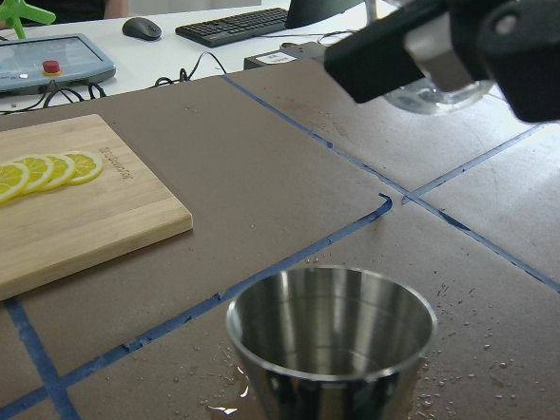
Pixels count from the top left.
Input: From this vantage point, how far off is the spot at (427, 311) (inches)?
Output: About 5.0 in
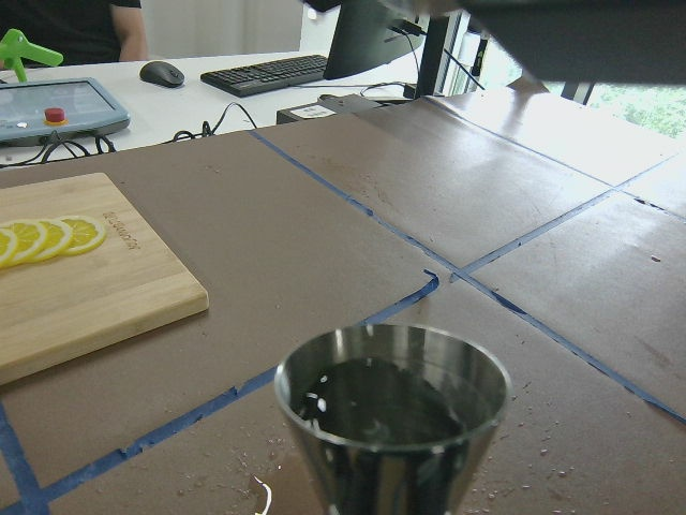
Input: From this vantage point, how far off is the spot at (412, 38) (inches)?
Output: About 42.9 in
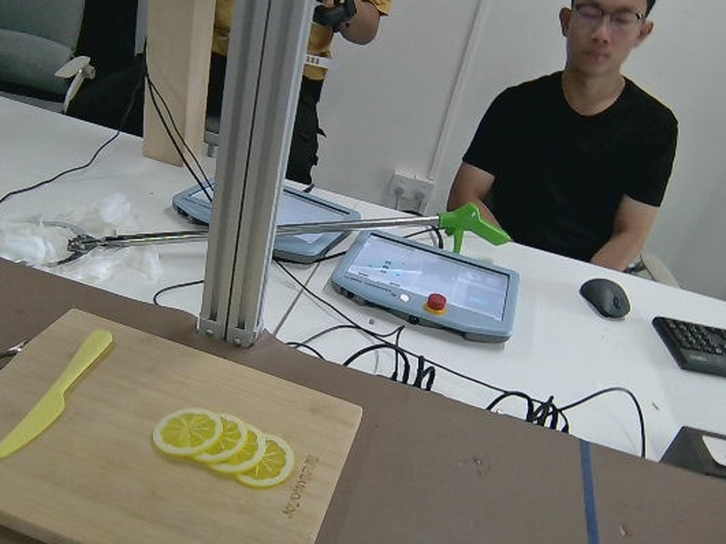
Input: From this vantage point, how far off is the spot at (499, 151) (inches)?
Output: About 63.5 in
